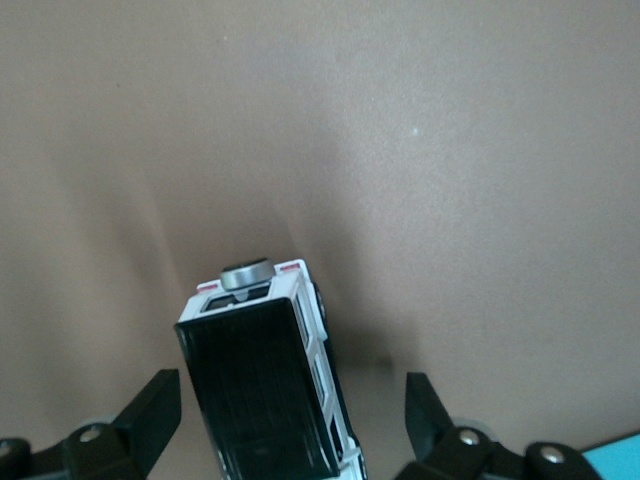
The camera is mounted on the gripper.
What's the left-right, up-down, front-back correction to get the jaws on the white jeep toy at (x=267, y=372)? Use cm. Don't use digits.
=> One centimetre to the left; two centimetres up; three centimetres back.
